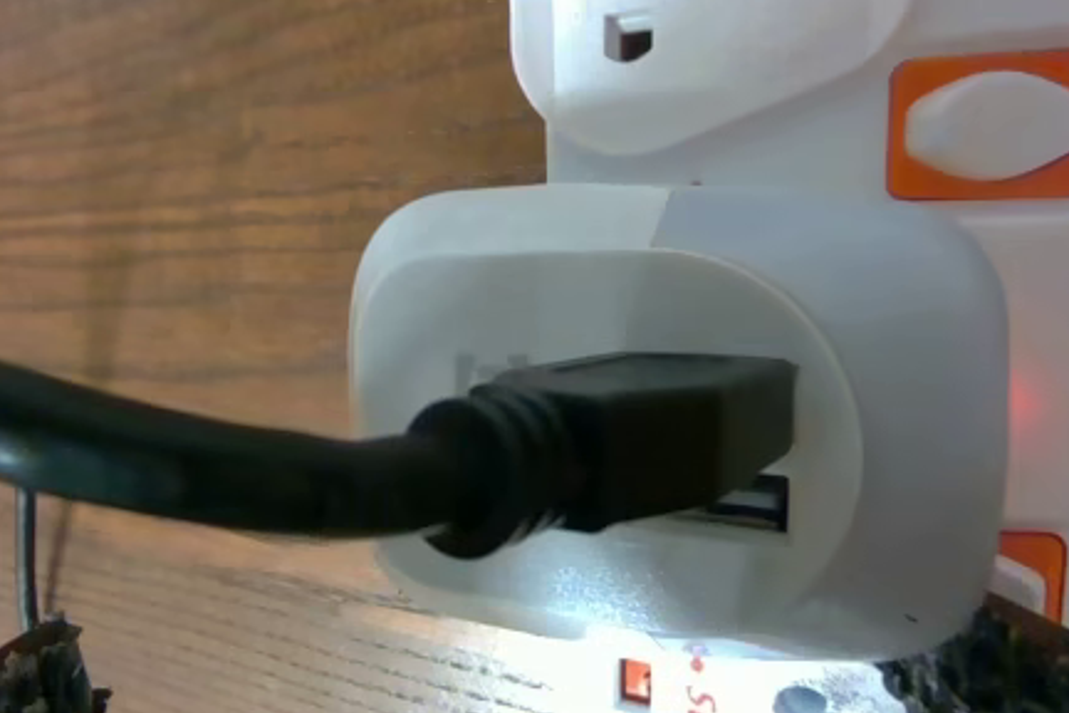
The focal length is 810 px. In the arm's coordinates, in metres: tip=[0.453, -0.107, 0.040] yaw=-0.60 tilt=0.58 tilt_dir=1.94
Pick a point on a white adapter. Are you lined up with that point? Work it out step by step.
White adapter: at (530, 276)
Spot straight below the gripper: (605, 543)
Offset right in the image ≈ 0.012 m (measured parallel to the ground, though from here the point appears left of the landing spot)
Offset up in the image ≈ 0.046 m
Image right, in the arm's axes = (cos(yaw), sin(yaw)) = (cos(-0.60), sin(-0.60)) = (0.825, -0.565)
Image up, in the arm's axes = (-sin(yaw), cos(yaw)) = (0.565, 0.825)
Move = offset right × image right + offset up × image up = 0.012 × (0.825, -0.565) + 0.046 × (0.565, 0.825) = (0.036, 0.031) m
Goal = tip + move = (0.453, -0.107) + (0.036, 0.031) = (0.489, -0.076) m
Distance to move = √(0.036² + 0.031²) = 0.048 m
Lined up (within 0.02 m)? 0.048 ≥ 0.02, so no
